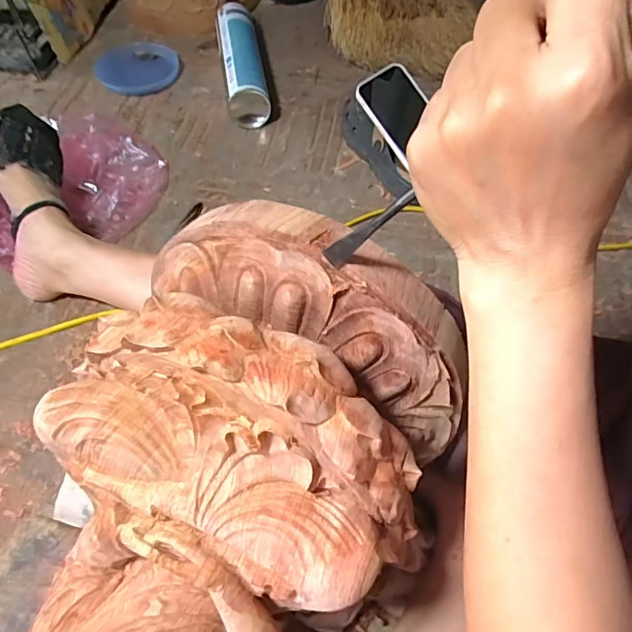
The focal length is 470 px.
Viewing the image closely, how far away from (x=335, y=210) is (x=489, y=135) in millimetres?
513

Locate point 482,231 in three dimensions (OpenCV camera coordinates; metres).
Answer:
(0.064, -0.032, 0.179)

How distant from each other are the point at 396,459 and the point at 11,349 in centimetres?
46.9

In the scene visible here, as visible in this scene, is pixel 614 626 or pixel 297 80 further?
pixel 297 80

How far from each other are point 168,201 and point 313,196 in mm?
202

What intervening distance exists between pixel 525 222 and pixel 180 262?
22.5 cm

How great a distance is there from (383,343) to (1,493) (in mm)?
410

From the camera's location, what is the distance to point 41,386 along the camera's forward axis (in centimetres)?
50.2

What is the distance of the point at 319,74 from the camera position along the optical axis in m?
0.813

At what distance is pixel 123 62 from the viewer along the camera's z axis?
2.675ft

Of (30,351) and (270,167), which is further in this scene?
(270,167)

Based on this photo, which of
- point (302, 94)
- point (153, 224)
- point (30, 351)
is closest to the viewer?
point (30, 351)

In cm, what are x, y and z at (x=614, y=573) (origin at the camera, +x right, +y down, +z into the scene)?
(11.5, 9.9, 17.9)

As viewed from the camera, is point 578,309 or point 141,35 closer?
point 578,309

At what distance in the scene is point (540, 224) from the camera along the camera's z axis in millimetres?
170

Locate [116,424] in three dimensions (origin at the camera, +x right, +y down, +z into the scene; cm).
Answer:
(-11.5, 6.2, 26.8)

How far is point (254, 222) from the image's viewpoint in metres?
0.281

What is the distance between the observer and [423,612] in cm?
34.7

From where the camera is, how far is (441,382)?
29.2 centimetres

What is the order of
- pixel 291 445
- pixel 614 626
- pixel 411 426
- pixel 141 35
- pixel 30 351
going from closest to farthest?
pixel 614 626, pixel 291 445, pixel 411 426, pixel 30 351, pixel 141 35

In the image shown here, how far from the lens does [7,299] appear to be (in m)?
0.572

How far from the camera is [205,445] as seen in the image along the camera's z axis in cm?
26.4

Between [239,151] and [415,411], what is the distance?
0.545m
